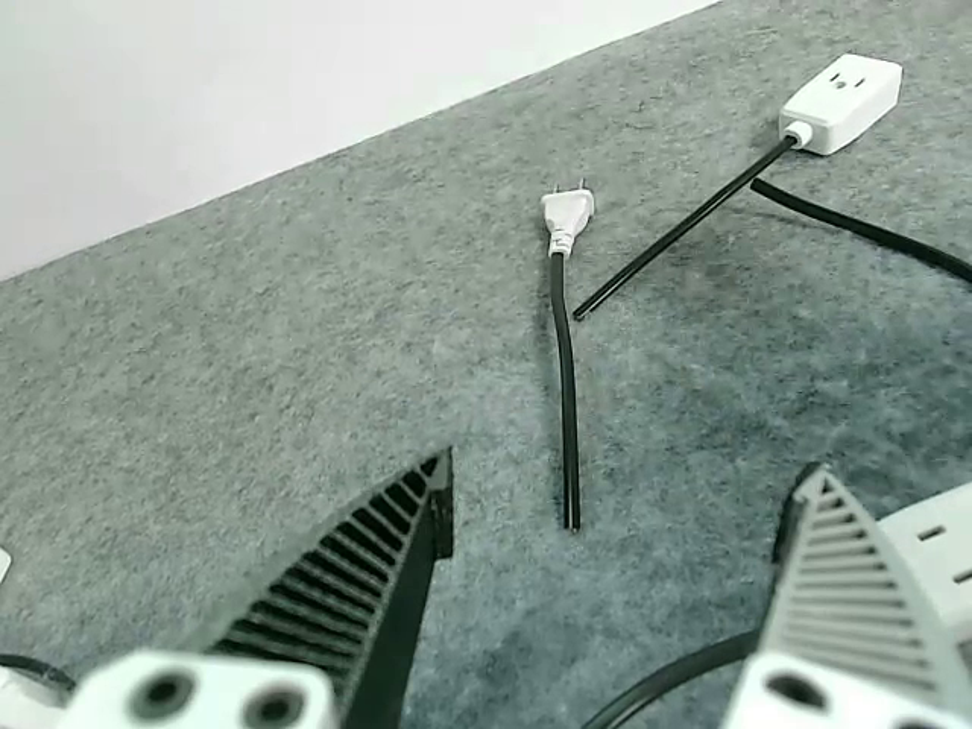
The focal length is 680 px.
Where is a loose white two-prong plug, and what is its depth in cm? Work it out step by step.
Position in the image: (565, 216)
Opposite edges: (545, 222), (590, 215)
Size in the image = √((590 - 545)² + (222 - 215)²) = 46 px
Actual size ≈ 2.1 cm
Depth = focal length × actual size / size in the image = 680 × 2.1 / 46 = 31.0 cm
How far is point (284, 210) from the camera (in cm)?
40.1
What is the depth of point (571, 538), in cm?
21.4
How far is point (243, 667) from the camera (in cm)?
7.5
